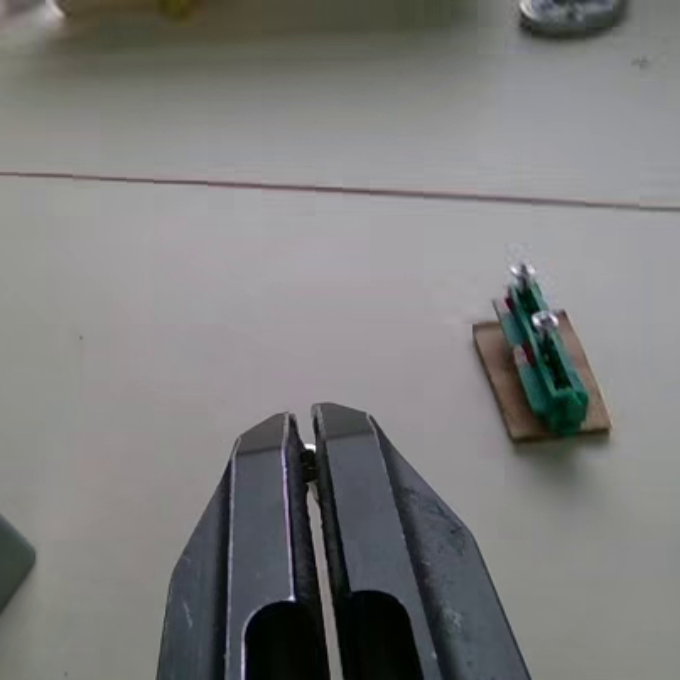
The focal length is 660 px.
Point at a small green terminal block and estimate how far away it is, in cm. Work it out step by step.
Location: (555, 392)
Endpoints: (515, 360), (563, 342)
Size in pixels = √((563 - 515)² + (360 - 342)²) = 51 px
Real size ≈ 1.3 cm
Depth = focal length · real size / size in pixels = 660 · 1.3 / 51 = 16.8 cm
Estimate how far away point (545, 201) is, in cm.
22.0
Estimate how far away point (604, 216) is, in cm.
21.0
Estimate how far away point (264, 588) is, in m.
0.066
